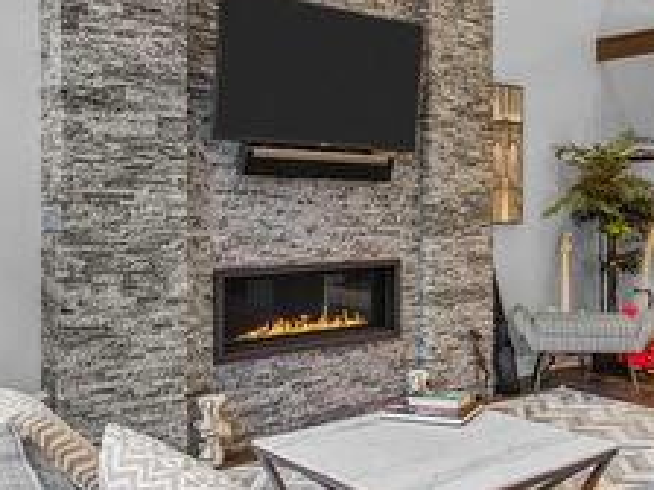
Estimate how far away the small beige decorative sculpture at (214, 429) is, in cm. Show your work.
Endpoints: (218, 392), (218, 466)
Actual span ≈ 35.0 cm
Span in the image = 466 − 392 = 74 px
Focal length ≈ 800 px
Depth = focal length × actual span / span in the image = 800 × 35.0 / 74 = 378.4 cm
